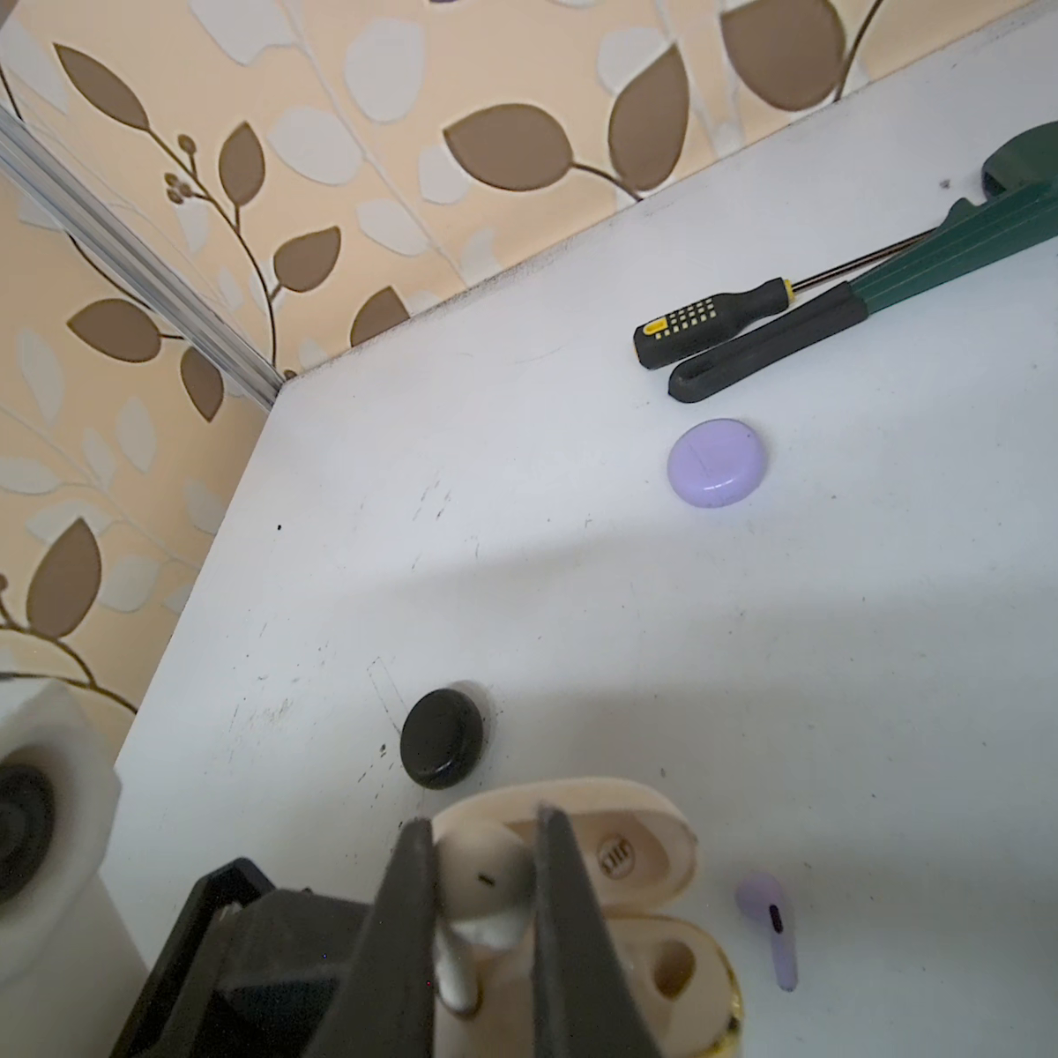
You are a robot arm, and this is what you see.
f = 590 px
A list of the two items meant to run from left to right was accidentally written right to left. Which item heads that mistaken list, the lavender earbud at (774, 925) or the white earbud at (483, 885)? the lavender earbud
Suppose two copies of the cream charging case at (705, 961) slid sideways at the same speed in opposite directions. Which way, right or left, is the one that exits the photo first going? right
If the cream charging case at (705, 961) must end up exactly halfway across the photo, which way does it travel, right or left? left
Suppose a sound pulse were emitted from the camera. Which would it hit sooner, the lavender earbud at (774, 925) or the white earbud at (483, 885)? the white earbud
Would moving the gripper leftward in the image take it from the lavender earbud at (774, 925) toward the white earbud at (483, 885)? yes
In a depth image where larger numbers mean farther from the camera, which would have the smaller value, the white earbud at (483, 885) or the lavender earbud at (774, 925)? the white earbud
